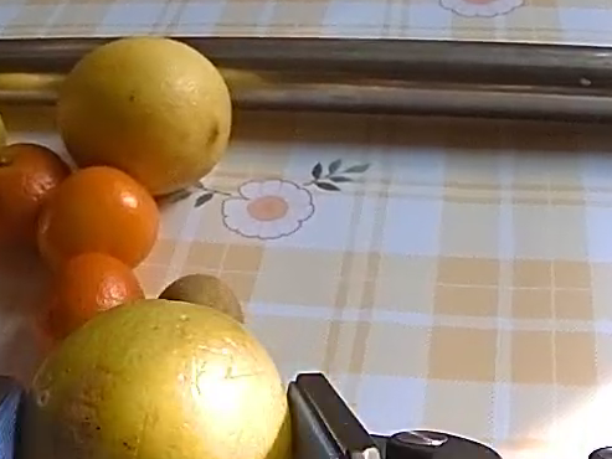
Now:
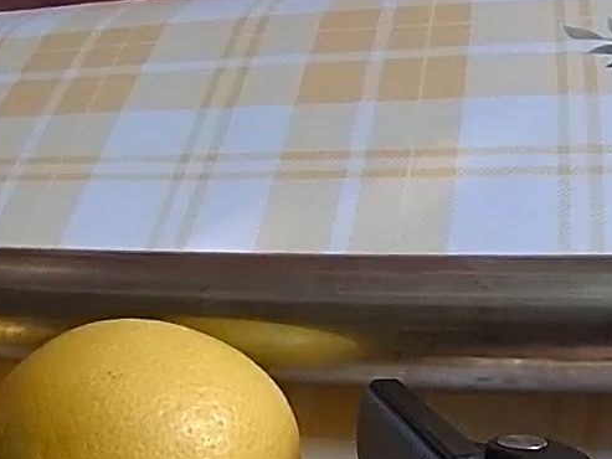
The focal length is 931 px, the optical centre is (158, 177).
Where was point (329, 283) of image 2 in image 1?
[247, 47]
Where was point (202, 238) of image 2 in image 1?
hidden
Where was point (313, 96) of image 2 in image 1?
out of view
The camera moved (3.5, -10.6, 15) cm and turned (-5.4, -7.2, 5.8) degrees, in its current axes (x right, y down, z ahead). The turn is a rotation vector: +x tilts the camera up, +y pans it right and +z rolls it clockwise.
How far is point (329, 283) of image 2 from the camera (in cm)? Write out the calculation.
In image 1: (247, 47)
Lens distortion: small
Corrected for the turn = (247, 47) rotated by (5.4, 7.2, -5.8) degrees = (351, -62)
Disparity in y = -62 - 283 = -345 px
Pixels from centre = -62 - 177 = -239 px
Depth = (focal length * move down - pixels from centre * move ahead) / disparity = (931 * (-10.6) - (-239) * 15) / (-345) = (-9868.6 - (-3585)) / (-345) = -6283.6 / (-345) = 18.2 cm
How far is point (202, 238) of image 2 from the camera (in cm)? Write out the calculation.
In image 1: hidden, so can't triangulate
Depth ≈ 24.0 cm
